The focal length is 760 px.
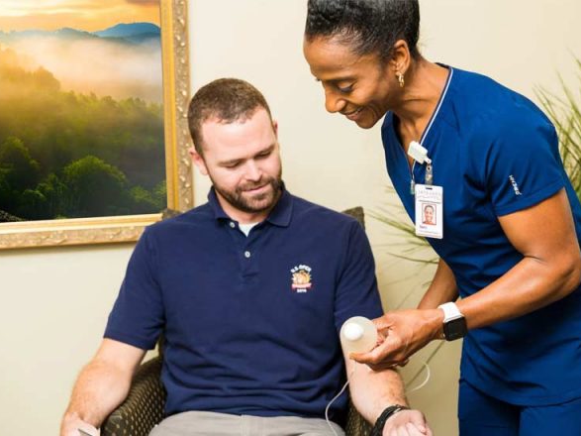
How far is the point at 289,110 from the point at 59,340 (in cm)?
108

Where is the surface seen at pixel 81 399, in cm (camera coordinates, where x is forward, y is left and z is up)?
(183, 50, -44)

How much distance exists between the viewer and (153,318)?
2004 millimetres

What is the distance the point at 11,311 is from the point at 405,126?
1561 mm

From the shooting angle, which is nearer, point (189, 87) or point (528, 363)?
point (528, 363)

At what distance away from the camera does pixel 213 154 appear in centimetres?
197

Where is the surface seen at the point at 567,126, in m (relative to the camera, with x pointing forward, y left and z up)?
(2.61, -0.95, 0.31)

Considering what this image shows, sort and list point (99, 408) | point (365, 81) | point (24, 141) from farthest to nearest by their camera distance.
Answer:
point (24, 141), point (99, 408), point (365, 81)

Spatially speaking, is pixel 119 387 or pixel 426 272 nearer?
pixel 119 387

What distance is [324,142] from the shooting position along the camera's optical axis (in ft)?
8.40

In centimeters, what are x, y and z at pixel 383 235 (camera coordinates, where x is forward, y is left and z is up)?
(263, -32, -6)

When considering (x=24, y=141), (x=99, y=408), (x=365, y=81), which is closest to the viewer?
(x=365, y=81)

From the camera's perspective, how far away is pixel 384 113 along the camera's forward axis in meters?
1.46

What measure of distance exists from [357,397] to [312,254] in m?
0.38

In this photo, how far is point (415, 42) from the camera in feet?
4.60

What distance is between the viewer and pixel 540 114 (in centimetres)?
138

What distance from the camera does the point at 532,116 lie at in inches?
52.9

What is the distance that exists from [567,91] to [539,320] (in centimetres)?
142

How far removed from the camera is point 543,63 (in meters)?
2.67

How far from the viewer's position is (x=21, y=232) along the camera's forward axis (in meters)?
2.40

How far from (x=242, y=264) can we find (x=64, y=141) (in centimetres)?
81

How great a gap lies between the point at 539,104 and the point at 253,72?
101 cm
